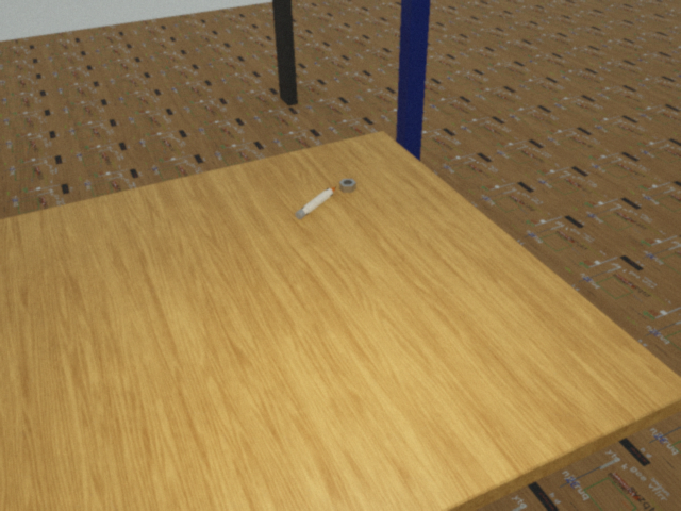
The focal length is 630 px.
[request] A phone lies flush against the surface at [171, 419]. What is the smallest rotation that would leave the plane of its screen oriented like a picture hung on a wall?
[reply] 90 deg
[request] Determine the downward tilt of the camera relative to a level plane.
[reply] 37 deg
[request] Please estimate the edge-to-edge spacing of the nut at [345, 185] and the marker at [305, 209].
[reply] 0.7 cm
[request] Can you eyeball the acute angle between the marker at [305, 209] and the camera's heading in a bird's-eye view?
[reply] 35 deg
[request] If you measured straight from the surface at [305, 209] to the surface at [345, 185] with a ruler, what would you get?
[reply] 9.6 cm
